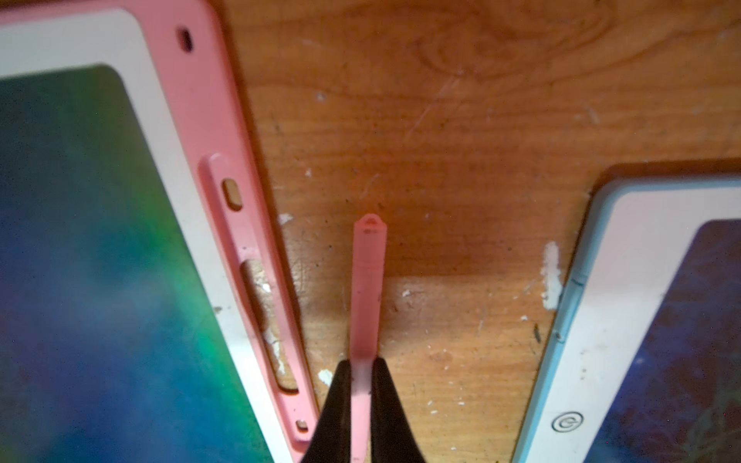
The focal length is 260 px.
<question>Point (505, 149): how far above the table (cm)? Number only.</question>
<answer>0.0</answer>
